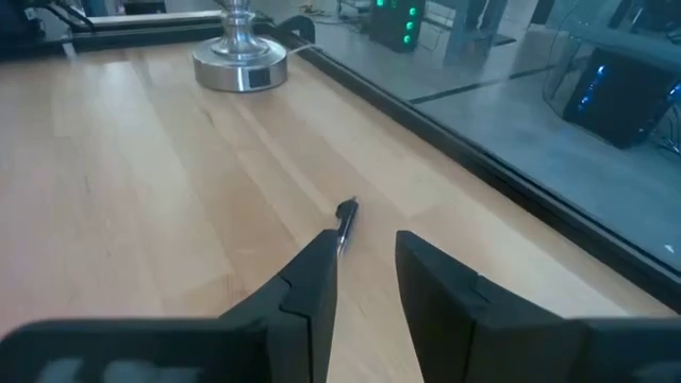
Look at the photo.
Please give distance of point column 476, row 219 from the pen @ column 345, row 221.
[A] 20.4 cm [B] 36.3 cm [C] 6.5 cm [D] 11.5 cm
D
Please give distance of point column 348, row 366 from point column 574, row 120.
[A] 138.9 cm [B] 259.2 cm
B
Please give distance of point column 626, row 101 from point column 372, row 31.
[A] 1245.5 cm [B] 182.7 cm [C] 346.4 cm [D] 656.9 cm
B
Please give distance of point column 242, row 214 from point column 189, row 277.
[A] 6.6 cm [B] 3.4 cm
A
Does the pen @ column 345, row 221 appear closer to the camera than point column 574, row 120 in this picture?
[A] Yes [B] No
A
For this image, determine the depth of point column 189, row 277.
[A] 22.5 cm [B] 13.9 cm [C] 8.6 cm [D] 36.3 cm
A
